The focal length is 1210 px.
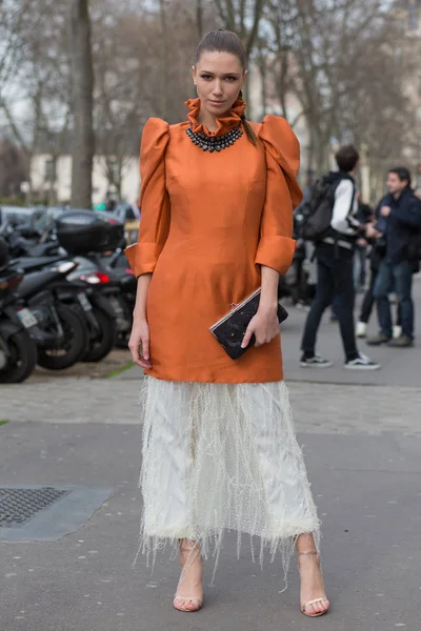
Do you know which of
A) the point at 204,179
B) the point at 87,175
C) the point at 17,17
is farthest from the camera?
the point at 17,17

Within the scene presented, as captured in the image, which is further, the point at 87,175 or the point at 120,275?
the point at 87,175

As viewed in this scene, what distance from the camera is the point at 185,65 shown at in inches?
1676

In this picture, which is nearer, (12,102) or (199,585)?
(199,585)

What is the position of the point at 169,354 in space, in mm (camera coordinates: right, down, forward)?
(-134, 131, 4020)

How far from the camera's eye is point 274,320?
13.0ft

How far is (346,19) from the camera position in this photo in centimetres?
4153

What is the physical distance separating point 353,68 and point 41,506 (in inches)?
1506

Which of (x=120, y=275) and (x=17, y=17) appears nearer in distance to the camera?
(x=120, y=275)

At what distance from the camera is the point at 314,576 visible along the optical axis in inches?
158

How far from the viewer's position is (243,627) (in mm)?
3939

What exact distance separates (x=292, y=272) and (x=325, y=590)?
1375 centimetres

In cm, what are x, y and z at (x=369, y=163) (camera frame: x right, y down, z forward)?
(945, -901, 7181)

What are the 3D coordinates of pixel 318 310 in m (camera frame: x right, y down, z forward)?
(0.97, -0.04, 10.89)

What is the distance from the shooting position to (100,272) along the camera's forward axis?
37.2 ft

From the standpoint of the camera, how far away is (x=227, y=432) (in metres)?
4.07

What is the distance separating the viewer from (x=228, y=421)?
4055 millimetres

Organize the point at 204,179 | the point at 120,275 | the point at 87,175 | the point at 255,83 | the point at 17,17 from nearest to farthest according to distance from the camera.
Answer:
1. the point at 204,179
2. the point at 120,275
3. the point at 87,175
4. the point at 17,17
5. the point at 255,83

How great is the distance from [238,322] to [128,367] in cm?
724

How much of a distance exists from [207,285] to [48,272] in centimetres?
647

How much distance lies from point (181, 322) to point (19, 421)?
13.6ft

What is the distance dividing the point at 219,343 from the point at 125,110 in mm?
52745

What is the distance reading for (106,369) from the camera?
36.3ft
